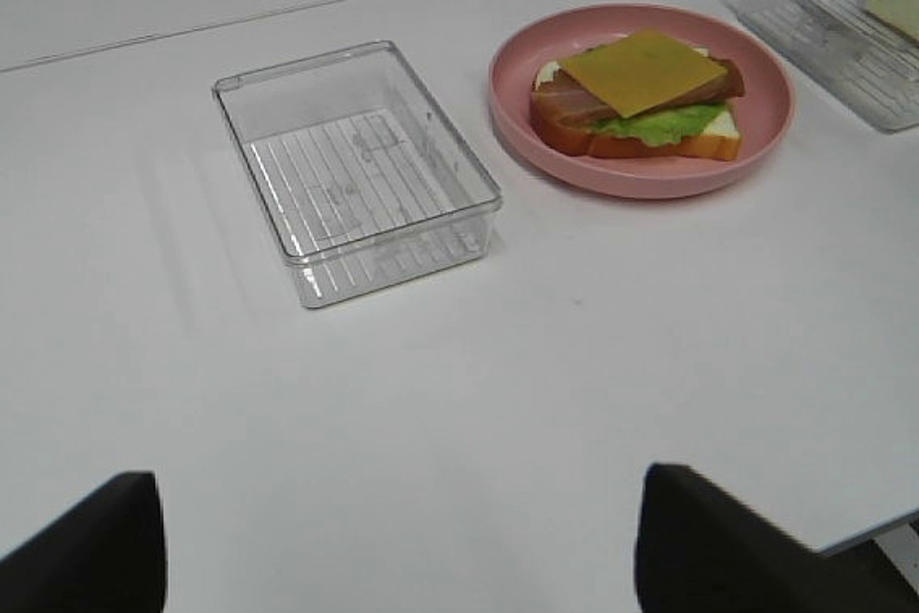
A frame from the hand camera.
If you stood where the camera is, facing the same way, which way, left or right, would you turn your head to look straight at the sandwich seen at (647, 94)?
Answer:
right
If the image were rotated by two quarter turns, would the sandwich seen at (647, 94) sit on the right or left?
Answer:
left
